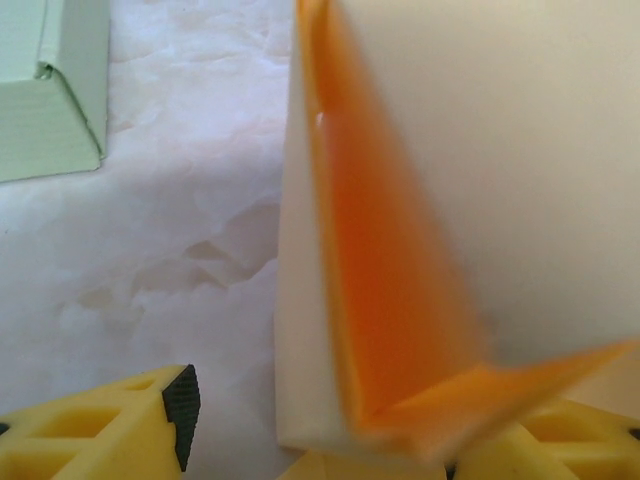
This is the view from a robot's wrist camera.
range to the folded pale green box seen at 50,90: 12cm
the folded pale green box seen at 50,90 ↔ point 237,162 distance: 7cm
measured depth of point 520,461: 6cm
point-to-point distance point 229,218–point 152,72: 9cm
